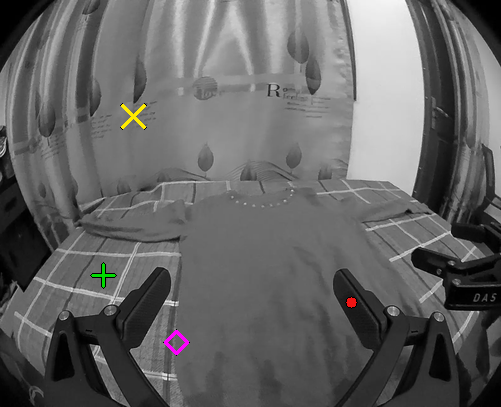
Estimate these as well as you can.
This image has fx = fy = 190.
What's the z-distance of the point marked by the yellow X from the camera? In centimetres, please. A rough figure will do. About 44 centimeters from the camera.
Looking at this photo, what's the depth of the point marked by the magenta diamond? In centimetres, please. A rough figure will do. Estimated at 17 centimeters.
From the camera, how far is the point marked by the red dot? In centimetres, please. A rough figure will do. 8 centimeters from the camera.
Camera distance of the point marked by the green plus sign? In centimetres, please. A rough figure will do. About 25 centimeters.
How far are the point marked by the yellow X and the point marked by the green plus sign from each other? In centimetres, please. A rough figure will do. About 45 centimeters, straight-line.
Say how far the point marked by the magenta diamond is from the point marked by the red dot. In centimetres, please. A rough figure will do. That's roughly 19 centimeters.
